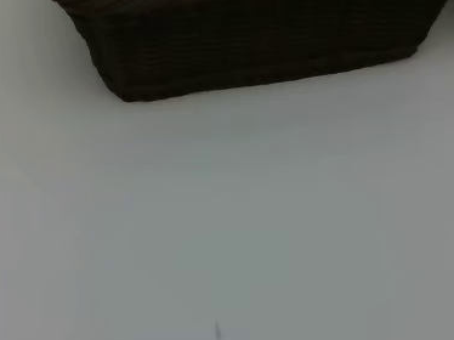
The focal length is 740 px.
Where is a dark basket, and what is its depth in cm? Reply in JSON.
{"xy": [169, 28], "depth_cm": 49.3}
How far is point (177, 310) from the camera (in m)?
0.447
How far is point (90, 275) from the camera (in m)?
0.464
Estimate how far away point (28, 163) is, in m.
0.526
